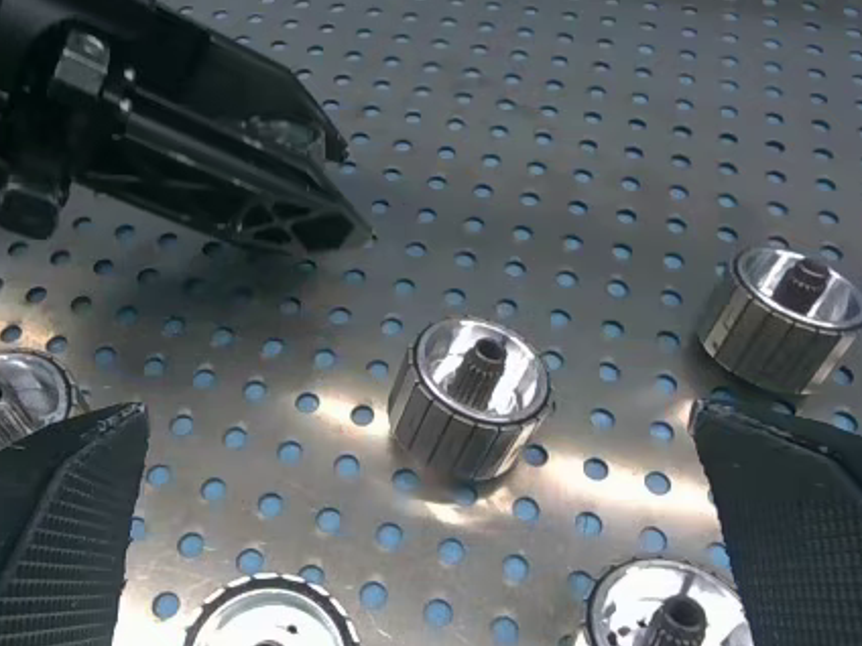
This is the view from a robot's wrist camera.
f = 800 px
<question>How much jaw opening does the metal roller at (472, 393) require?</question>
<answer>The metal roller at (472, 393) is roughly 3.6 centimetres across.</answer>
